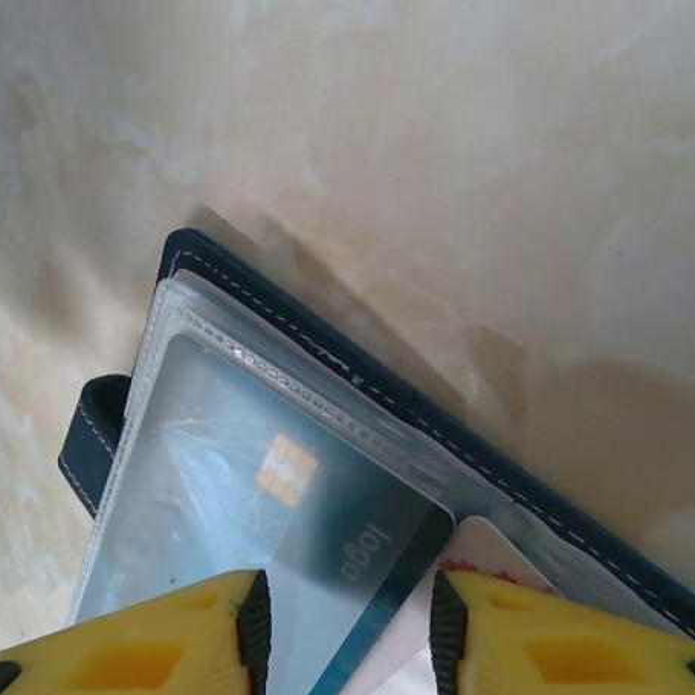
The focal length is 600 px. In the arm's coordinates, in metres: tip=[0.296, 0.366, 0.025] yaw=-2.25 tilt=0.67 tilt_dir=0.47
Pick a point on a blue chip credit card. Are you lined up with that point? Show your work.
Blue chip credit card: at (261, 498)
Where the gripper would land, going straight down: (365, 592)
Gap right in the picture ≈ -0.018 m
Gap up in the picture ≈ 0.013 m
Picture right, in the arm's axes = (cos(yaw), sin(yaw)) = (cos(-2.25), sin(-2.25)) = (-0.628, -0.778)
Picture up, in the arm's axes = (-sin(yaw), cos(yaw)) = (0.778, -0.628)
Move = gap right * picture right + gap up * picture up = -0.018 * (-0.628, -0.778) + 0.013 * (0.778, -0.628) = (0.021, 0.006) m
New position = tip + move = (0.296, 0.366) + (0.021, 0.006) = (0.317, 0.372) m
Length of the move = sqrt(0.021^2 + 0.006^2) = 0.022 m
Lined up (within 0.02 m)? 0.022 >= 0.02, so no
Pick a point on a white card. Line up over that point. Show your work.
White card: at (504, 562)
Where the gripper would land, going straight down: (365, 592)
Gap right in the picture ≈ 0.021 m
Gap up in the picture ≈ 0.009 m
Picture right, in the arm's axes = (cos(yaw), sin(yaw)) = (cos(-2.25), sin(-2.25)) = (-0.628, -0.778)
Picture up, in the arm's axes = (-sin(yaw), cos(yaw)) = (0.778, -0.628)
Move = gap right * picture right + gap up * picture up = 0.021 * (-0.628, -0.778) + 0.009 * (0.778, -0.628) = (-0.006, -0.022) m
New position = tip + move = (0.296, 0.366) + (-0.006, -0.022) = (0.290, 0.344) m
Length of the move = sqrt((-0.006)^2 + (-0.022)^2) = 0.023 m
Lined up to begin with (within 0.02 m)? 0.023 >= 0.02, so no
